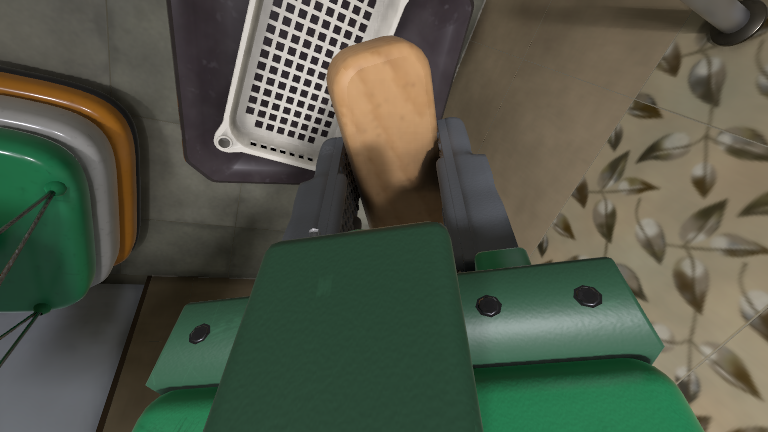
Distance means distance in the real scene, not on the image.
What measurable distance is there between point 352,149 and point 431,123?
3.2 centimetres

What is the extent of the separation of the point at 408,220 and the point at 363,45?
0.073 metres

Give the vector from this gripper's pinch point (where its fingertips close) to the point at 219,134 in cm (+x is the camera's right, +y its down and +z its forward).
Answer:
(-20.1, -7.0, 26.4)

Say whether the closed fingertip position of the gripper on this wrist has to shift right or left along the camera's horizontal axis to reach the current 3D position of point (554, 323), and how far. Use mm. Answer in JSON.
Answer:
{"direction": "right", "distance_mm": 25}

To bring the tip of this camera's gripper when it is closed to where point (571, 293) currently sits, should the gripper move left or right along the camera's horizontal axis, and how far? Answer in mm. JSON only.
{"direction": "right", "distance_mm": 30}

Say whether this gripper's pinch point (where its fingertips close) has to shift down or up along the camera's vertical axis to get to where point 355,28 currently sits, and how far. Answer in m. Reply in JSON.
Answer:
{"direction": "up", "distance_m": 0.201}

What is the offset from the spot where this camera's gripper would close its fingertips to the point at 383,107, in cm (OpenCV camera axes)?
(-0.5, -1.1, -3.1)

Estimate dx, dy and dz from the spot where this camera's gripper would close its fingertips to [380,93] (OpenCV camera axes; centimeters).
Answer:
(-0.6, -1.5, -3.5)

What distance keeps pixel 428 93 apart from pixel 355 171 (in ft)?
0.131

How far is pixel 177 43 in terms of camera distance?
38.8 cm

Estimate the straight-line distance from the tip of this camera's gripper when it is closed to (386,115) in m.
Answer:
0.031

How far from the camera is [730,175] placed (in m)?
0.435

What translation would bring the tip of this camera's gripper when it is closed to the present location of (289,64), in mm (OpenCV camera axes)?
(-121, -159, 278)

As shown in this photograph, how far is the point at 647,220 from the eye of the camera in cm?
51.4

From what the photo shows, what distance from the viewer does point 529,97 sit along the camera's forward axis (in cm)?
74.6

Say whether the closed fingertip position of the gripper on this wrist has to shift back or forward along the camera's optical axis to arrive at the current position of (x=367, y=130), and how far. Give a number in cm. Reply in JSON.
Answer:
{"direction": "back", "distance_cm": 2.8}

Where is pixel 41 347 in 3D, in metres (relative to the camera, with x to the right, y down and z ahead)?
(-0.823, 0.316, 0.849)

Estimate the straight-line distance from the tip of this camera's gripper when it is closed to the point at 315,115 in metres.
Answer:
0.350

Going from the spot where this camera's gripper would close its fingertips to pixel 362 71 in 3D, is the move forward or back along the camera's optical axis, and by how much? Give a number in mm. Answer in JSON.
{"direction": "back", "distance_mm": 40}

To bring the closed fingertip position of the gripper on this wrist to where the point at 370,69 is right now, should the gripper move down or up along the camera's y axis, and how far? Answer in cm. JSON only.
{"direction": "up", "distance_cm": 2.1}
